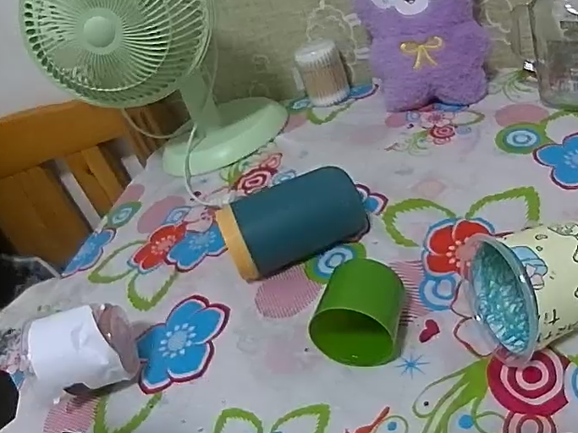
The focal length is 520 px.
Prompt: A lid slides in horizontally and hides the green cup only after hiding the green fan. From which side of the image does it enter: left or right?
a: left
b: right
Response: a: left

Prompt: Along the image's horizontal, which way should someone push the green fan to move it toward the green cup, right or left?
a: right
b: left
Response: a: right

